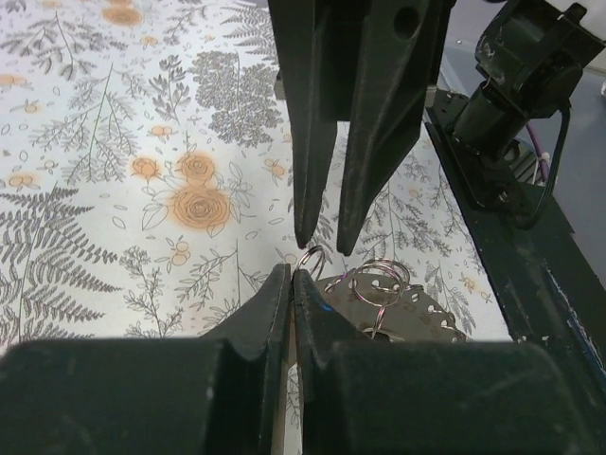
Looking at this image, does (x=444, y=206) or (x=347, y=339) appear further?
(x=444, y=206)

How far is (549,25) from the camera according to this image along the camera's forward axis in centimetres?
29.4

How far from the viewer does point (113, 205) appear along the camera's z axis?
0.847 feet

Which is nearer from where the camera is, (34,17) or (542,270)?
(542,270)

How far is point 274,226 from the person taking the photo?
28.2 cm

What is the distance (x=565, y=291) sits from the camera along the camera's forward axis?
318 mm

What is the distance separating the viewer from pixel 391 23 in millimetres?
119

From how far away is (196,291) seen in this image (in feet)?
0.77

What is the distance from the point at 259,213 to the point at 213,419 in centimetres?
25.8

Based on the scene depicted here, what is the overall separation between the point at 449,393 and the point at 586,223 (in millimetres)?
465

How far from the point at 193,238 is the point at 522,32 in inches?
12.45

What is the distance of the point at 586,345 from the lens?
288mm

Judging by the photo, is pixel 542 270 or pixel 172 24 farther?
pixel 172 24

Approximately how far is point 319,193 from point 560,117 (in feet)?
1.82

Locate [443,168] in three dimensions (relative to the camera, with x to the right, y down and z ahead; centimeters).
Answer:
(15.4, -6.5, 38.4)

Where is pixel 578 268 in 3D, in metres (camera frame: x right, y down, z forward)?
(0.262, 0.035, 0.340)

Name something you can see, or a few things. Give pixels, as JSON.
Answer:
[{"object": "keyring", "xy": [385, 284]}, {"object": "small wire ring", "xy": [310, 255]}]

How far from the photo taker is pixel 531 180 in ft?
1.35
